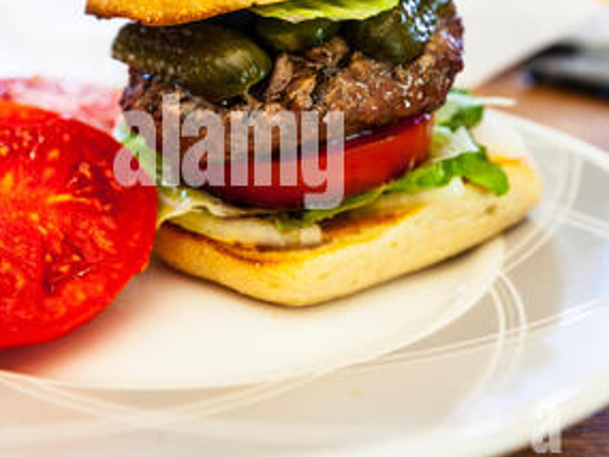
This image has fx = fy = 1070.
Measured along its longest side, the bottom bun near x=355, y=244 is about 10 cm.
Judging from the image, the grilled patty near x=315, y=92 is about 9 cm long.
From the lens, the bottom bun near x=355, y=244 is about 28 cm away.
